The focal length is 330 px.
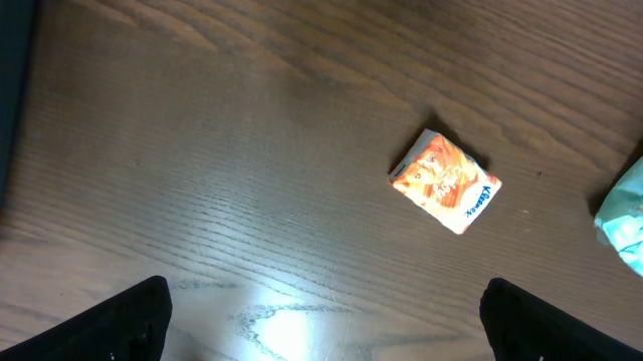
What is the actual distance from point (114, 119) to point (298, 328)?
0.232m

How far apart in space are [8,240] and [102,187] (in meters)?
0.088

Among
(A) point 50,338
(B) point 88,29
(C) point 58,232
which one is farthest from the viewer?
(C) point 58,232

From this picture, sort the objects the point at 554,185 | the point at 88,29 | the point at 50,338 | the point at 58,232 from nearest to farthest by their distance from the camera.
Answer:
the point at 50,338 < the point at 88,29 < the point at 58,232 < the point at 554,185

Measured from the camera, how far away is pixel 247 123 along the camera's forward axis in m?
0.259

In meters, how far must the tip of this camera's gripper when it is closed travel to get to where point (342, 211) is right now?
0.182

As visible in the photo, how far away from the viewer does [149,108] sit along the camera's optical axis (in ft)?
0.824

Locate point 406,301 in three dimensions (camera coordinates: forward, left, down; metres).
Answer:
(0.295, -0.074, 0.109)

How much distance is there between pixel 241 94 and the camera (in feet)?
0.836

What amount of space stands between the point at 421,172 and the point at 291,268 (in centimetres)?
13.5

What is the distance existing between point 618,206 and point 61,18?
0.470 m

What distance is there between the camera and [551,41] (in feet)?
0.872

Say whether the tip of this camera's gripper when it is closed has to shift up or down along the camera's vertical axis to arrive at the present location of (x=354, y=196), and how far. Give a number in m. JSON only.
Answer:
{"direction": "up", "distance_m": 0.021}

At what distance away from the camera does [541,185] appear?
0.286m

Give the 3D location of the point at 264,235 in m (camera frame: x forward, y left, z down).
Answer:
(0.275, 0.050, 0.045)

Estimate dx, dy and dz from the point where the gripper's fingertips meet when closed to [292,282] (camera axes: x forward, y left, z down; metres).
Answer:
(0.189, 0.027, 0.054)

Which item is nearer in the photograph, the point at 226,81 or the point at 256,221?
the point at 226,81

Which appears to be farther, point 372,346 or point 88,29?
point 372,346

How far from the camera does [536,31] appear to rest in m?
0.264

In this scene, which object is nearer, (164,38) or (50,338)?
(50,338)

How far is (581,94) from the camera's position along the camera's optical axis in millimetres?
275

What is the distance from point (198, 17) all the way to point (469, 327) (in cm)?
35.4

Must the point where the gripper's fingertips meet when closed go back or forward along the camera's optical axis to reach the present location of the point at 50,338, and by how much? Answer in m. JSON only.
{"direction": "back", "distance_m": 0.034}

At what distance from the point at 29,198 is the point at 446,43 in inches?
13.93

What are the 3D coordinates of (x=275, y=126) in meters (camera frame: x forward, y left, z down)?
(0.261, 0.039, -0.044)

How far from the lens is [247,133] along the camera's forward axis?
26.0cm

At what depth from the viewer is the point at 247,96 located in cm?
25.5
